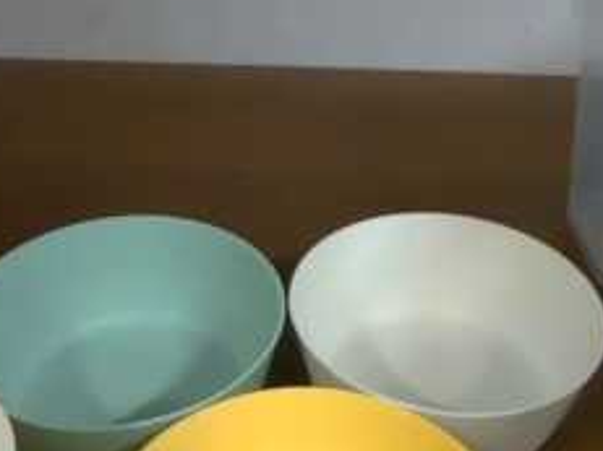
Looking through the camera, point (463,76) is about 24.3in away.
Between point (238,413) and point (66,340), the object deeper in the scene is point (66,340).
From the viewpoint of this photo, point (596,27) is 14.8in away.
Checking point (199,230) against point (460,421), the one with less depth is point (460,421).
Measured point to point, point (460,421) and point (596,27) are 7.9in apart.
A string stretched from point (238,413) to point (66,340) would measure 4.7in.
